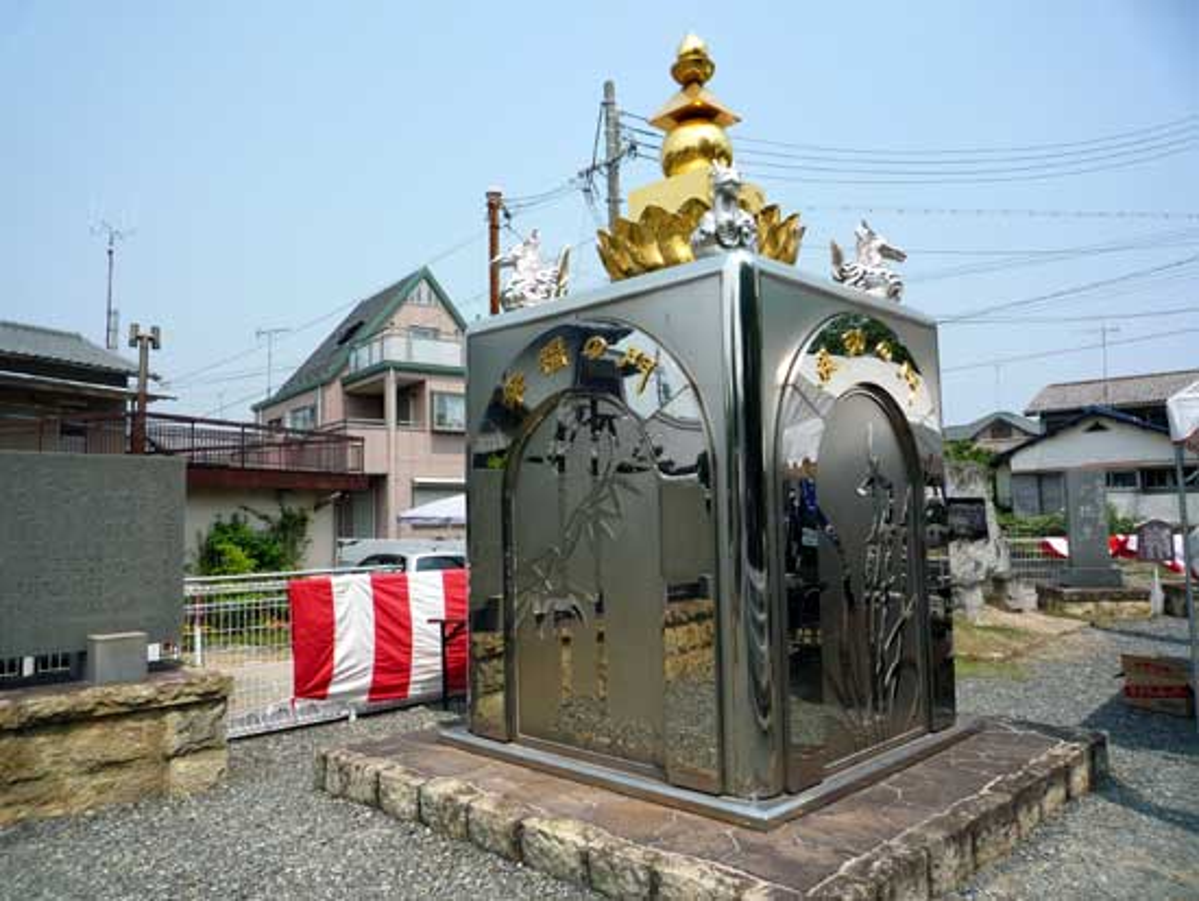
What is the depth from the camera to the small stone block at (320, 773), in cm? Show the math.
Edge pixels: (321, 750), (319, 790)
Physical span across the line of sight ~ 27.0 cm
Apparent span = sqrt((321 - 319)**2 + (790 - 750)**2) = 40 px
Focal length ~ 800 px
Depth = focal length * physical span / apparent span = 800 * 27.0 / 40 = 540.0 cm
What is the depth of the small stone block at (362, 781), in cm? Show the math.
Edge pixels: (365, 757), (361, 803)
Physical span across the line of sight ~ 28.7 cm
Apparent span = sqrt((365 - 361)**2 + (803 - 757)**2) = 46 px
Depth = focal length * physical span / apparent span = 800 * 28.7 / 46 = 499.1 cm
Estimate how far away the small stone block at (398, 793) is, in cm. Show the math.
Edge pixels: (401, 765), (401, 819)
Physical span across the line of sight ~ 31.4 cm
Apparent span = 819 - 765 = 54 px
Depth = focal length * physical span / apparent span = 800 * 31.4 / 54 = 465.2 cm
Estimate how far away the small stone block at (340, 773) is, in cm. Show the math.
Edge pixels: (341, 749), (334, 796)
Physical span across the line of sight ~ 30.5 cm
Apparent span = sqrt((341 - 334)**2 + (796 - 749)**2) = 48 px
Depth = focal length * physical span / apparent span = 800 * 30.5 / 48 = 508.3 cm
